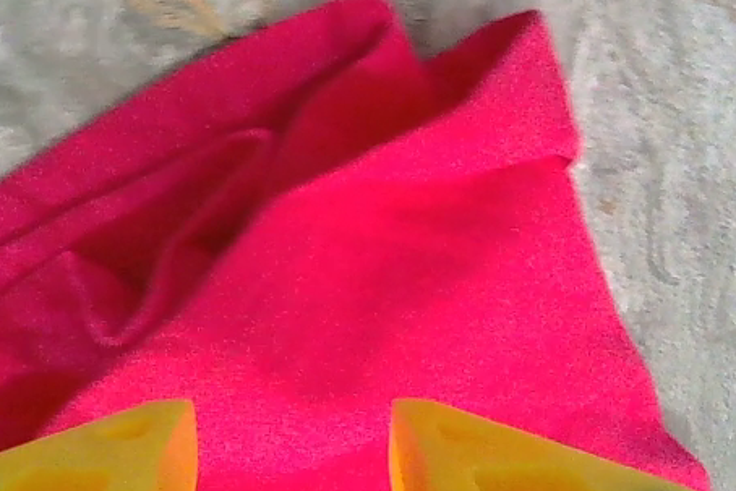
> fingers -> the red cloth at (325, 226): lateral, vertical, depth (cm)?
Go 0.6cm right, 1.2cm up and 4.2cm forward.
